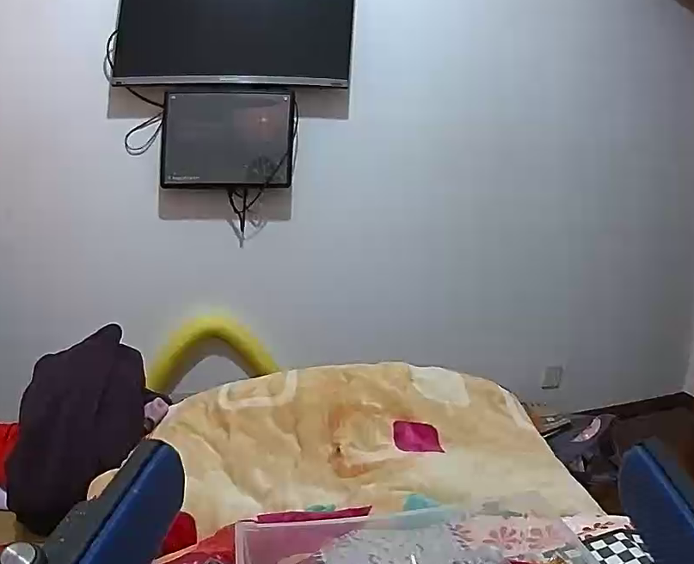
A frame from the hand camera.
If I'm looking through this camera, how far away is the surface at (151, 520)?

0.10 m.

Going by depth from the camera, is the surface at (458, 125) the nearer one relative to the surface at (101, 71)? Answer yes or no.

No.

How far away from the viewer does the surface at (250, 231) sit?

1.64 m.

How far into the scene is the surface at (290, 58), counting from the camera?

1.49 m.

